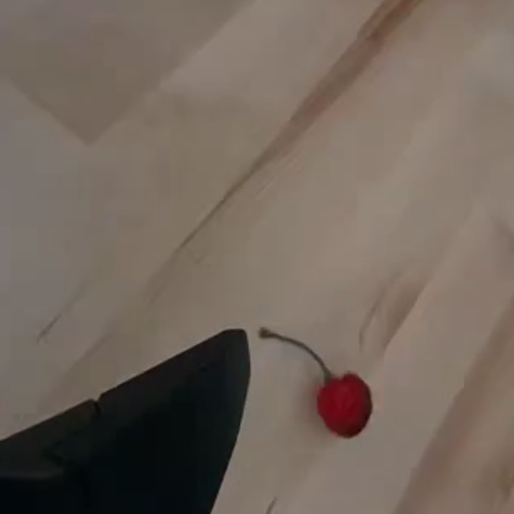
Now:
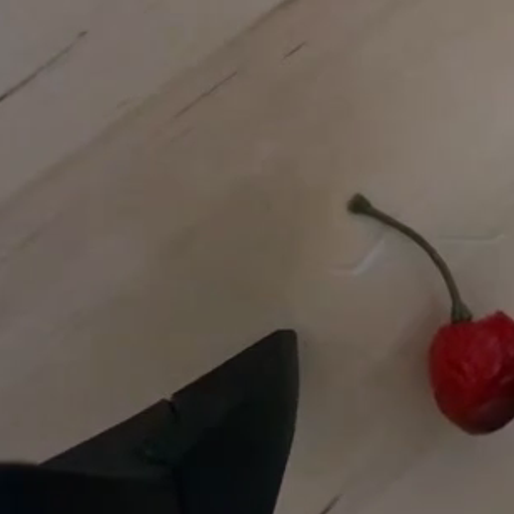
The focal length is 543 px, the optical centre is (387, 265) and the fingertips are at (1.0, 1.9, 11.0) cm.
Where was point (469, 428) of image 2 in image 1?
[344, 435]
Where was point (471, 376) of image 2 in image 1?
[340, 408]
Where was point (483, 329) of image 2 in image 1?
[341, 383]
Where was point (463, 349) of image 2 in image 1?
[333, 395]
